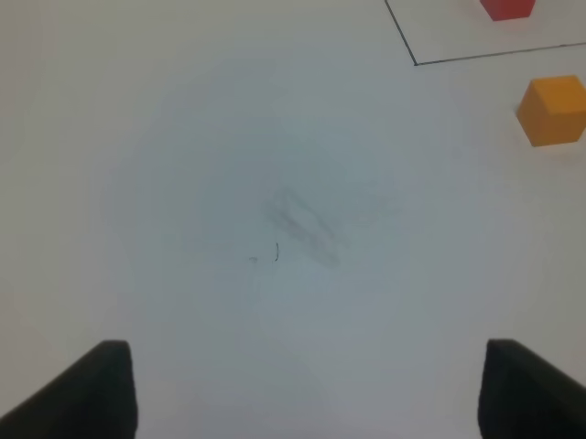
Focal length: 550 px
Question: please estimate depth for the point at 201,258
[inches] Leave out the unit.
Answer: 16.0

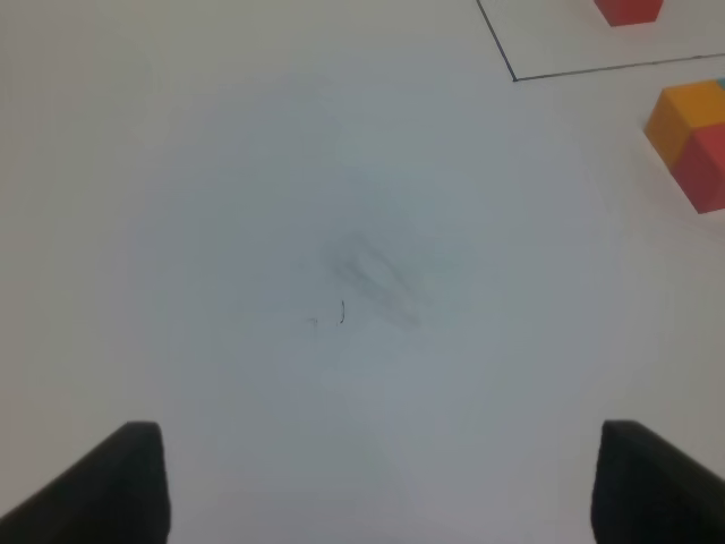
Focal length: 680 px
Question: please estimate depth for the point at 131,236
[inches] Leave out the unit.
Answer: 17.2

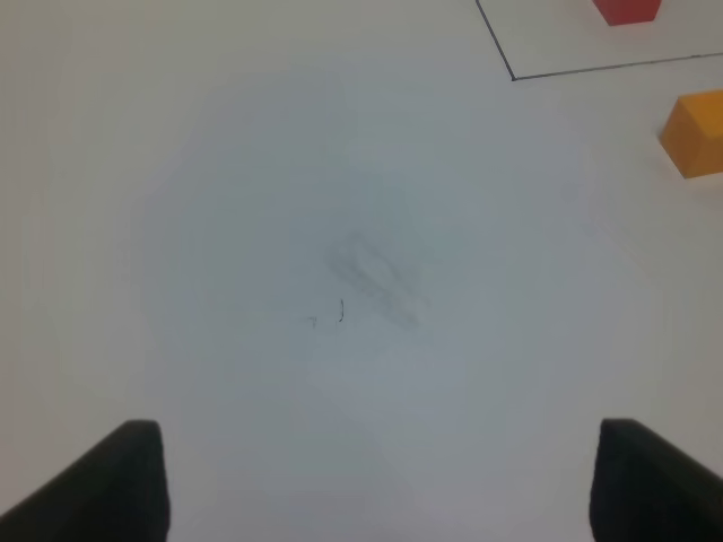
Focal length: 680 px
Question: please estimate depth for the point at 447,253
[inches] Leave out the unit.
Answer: 17.0

